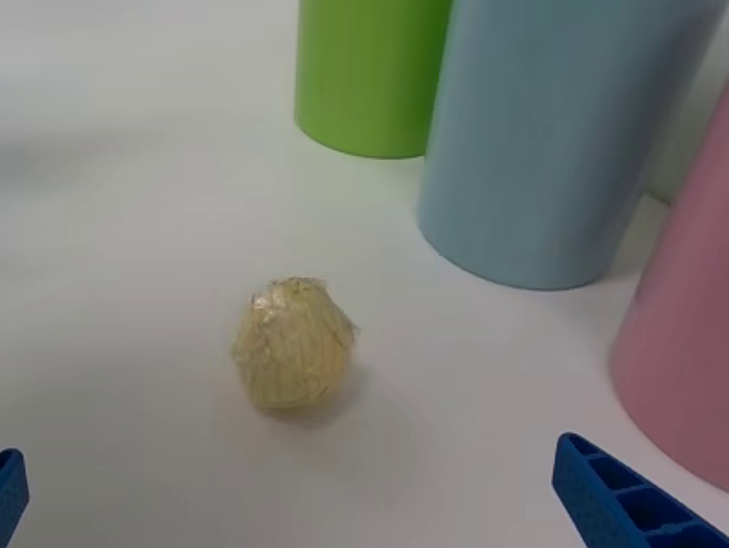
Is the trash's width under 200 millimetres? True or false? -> true
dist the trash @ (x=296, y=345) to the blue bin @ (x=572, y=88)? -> 205 millimetres
